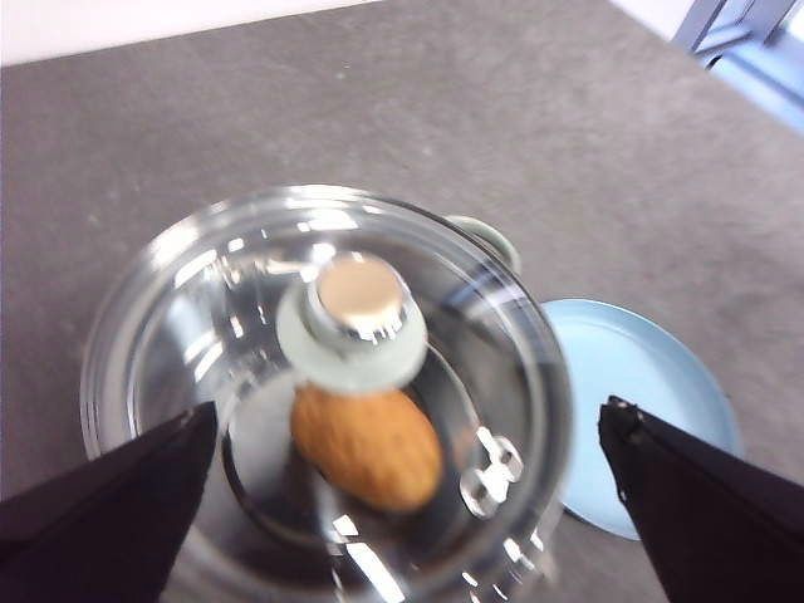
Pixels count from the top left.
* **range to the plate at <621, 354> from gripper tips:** 41.9 centimeters
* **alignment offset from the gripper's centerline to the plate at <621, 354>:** right 18.6 centimeters, down 15.0 centimeters
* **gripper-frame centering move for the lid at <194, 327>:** left 11.8 centimeters, down 5.0 centimeters
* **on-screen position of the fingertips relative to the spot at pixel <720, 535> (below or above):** above
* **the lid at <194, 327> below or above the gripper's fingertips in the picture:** above
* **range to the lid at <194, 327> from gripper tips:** 21.4 centimeters
